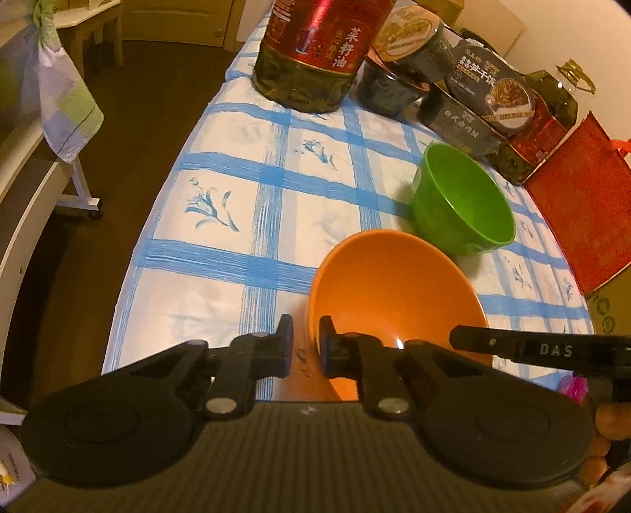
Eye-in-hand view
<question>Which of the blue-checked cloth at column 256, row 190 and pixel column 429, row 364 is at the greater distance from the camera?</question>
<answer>The blue-checked cloth at column 256, row 190.</answer>
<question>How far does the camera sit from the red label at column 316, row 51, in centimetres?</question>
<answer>32.3 centimetres.</answer>
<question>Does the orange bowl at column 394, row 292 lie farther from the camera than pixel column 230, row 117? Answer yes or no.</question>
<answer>No.</answer>
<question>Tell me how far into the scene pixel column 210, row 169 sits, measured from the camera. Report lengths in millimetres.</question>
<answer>282 millimetres.</answer>
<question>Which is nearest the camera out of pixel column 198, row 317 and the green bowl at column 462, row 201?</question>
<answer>Pixel column 198, row 317.</answer>
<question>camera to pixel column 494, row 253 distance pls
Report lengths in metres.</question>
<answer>0.375 metres.</answer>
